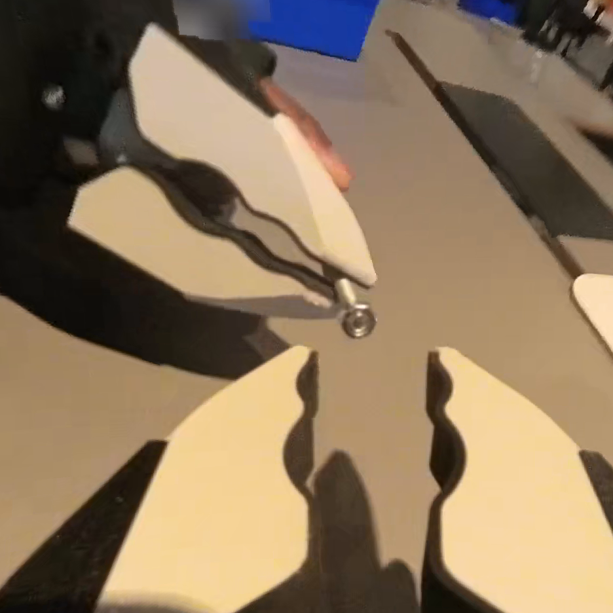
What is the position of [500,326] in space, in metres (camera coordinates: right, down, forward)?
(0.109, 0.013, 0.286)

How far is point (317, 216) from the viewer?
164mm

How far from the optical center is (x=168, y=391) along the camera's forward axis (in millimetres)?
207

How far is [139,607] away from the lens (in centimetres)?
6.3

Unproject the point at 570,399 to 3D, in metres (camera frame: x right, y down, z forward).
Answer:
(0.138, 0.049, 0.255)

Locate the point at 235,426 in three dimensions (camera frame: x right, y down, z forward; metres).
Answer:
(-0.012, 0.023, 0.095)

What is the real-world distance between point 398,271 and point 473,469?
0.229 m

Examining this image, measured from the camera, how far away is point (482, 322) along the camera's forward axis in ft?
0.936

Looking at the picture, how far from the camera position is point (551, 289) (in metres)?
0.329

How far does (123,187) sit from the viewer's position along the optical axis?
0.175 metres

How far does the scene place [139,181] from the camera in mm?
174

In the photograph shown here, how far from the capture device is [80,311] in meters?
0.228

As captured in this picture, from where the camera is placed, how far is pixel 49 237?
0.184m
